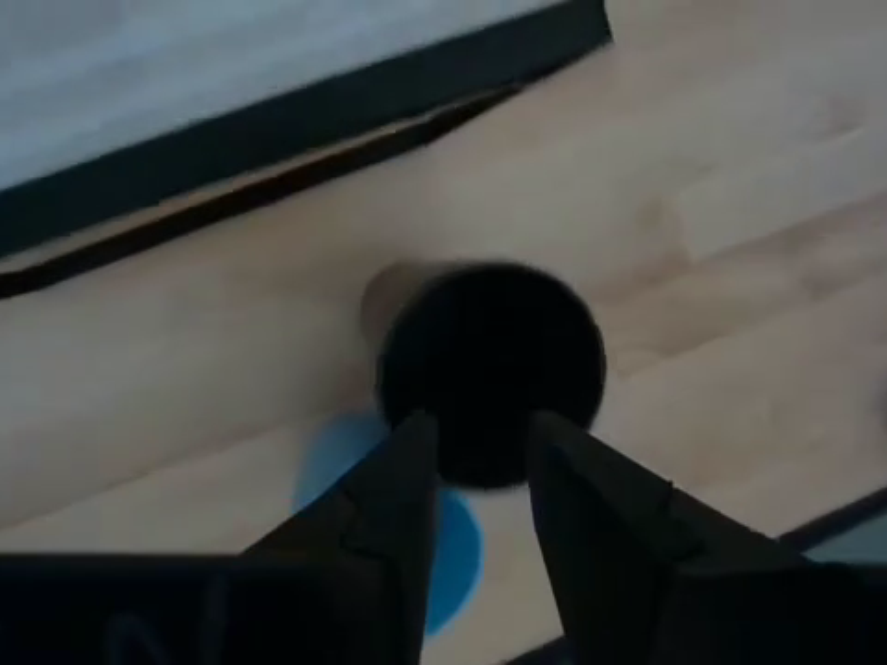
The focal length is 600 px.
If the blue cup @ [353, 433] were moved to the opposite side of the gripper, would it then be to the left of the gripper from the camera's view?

no

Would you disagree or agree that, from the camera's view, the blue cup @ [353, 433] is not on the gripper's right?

agree

